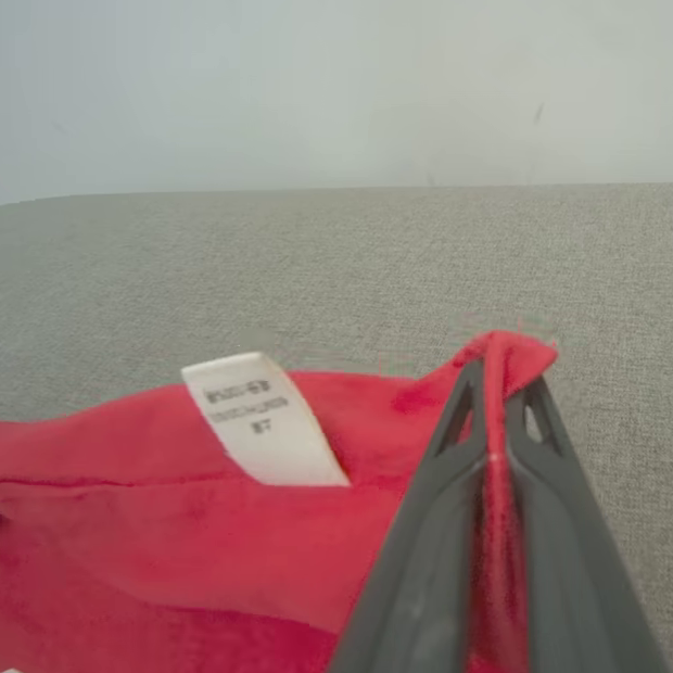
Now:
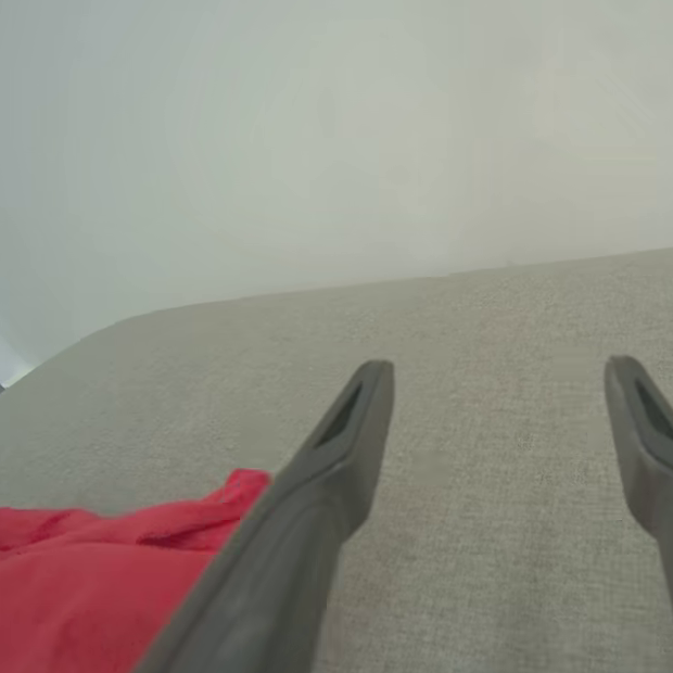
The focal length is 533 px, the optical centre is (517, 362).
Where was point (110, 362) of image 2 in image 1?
out of view
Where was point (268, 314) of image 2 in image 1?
[137, 217]
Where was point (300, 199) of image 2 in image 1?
[196, 82]
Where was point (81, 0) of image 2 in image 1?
out of view
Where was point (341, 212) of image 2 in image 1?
[243, 102]
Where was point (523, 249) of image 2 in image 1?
[445, 166]
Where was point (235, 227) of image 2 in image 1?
[123, 109]
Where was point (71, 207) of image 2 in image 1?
out of view
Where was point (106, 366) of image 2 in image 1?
out of view
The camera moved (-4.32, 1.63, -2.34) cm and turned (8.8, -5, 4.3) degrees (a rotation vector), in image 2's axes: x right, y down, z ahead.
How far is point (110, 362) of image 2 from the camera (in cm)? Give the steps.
In image 1: out of view, so can't triangulate
Estimated depth ≈ 44.8 cm
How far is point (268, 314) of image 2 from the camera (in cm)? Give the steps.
In image 1: (137, 217)
Lens distortion: too large to triangulate
Estimated depth ≈ 45.1 cm
